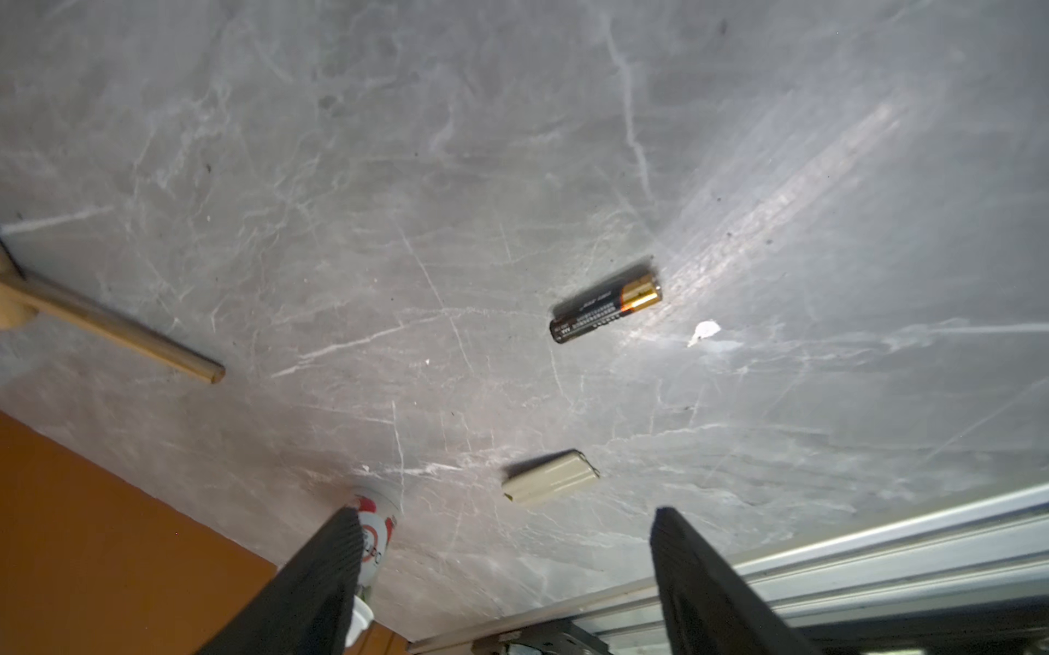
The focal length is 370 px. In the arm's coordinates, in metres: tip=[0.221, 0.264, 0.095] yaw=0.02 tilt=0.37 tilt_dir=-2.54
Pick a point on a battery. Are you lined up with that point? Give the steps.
Battery: at (620, 298)
Going straight down, the gripper lands at: (561, 340)
Gap right in the image ≈ 0.019 m
Gap up in the image ≈ 0.021 m
Image right, in the arm's axes = (cos(yaw), sin(yaw)) = (cos(0.02), sin(0.02)) = (1.000, 0.020)
Image up, in the arm's axes = (-sin(yaw), cos(yaw)) = (-0.020, 1.000)
Move = gap right · image right + gap up · image up = 0.019 · (1.000, 0.020) + 0.021 · (-0.020, 1.000) = (0.019, 0.021) m
Goal = tip + move = (0.221, 0.264) + (0.019, 0.021) = (0.240, 0.285) m
Distance to move = √(0.019² + 0.021²) = 0.028 m
Lined up (within 0.02 m)? 0.028 ≥ 0.02, so no
